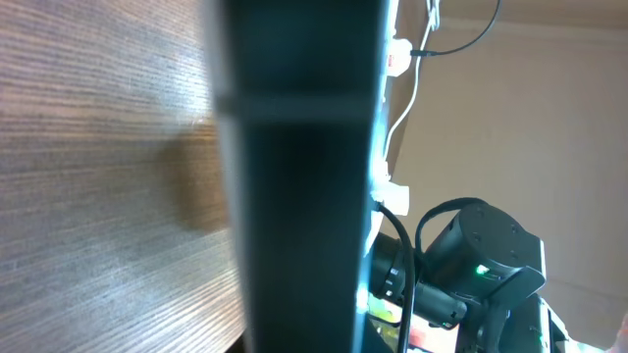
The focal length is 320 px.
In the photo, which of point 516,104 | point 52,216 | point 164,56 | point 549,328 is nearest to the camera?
point 52,216

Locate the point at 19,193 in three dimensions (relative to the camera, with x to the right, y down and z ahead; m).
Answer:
(-0.127, 0.007, 0.136)

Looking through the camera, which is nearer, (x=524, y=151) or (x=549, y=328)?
(x=549, y=328)

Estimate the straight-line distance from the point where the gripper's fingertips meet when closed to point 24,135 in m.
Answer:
0.136

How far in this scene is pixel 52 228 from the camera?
151 mm

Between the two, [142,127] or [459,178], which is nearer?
[142,127]

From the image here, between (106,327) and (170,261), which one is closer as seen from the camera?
(106,327)

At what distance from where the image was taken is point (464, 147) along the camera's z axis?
0.892 meters

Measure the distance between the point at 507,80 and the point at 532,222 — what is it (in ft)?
1.265

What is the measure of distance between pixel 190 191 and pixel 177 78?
7.9 cm

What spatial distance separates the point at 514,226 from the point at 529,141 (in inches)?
28.94

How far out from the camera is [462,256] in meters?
0.233

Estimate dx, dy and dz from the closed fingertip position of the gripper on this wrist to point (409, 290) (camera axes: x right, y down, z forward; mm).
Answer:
(80, 60, 168)

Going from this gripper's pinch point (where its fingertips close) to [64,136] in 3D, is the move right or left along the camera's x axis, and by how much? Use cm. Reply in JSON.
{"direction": "left", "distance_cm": 11.4}

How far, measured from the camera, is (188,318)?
0.266m

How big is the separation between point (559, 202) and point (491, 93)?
338 millimetres

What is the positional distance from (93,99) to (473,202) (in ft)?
0.900

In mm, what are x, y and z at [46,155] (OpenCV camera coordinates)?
(-120, -10, 141)

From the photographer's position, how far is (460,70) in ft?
2.874

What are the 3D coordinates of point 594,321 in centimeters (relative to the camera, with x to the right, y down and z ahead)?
(73.5, 37.8, 82.9)

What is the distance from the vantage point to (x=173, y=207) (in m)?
0.217

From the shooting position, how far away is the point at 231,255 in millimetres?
298

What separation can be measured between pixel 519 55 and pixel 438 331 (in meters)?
0.820

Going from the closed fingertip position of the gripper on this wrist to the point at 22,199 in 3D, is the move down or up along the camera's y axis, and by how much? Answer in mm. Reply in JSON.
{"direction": "up", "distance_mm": 24}

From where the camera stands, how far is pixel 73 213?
0.158 meters

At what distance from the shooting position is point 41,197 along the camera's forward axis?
0.143 metres

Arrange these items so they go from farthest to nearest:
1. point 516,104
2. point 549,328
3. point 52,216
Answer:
1. point 516,104
2. point 549,328
3. point 52,216
